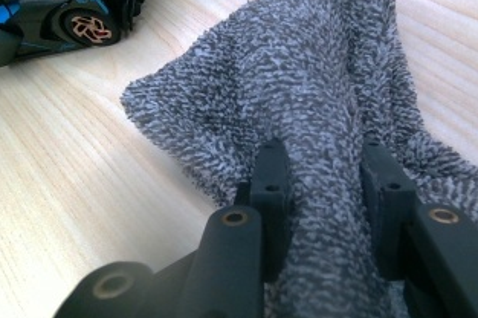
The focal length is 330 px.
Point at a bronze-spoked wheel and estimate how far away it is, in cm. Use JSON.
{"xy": [90, 26], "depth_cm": 15.2}
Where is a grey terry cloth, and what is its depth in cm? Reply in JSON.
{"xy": [293, 74], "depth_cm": 9.7}
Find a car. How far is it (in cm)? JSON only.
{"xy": [48, 8], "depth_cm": 14.3}
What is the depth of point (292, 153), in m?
0.09
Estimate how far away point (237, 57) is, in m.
0.11
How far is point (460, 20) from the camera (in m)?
0.14
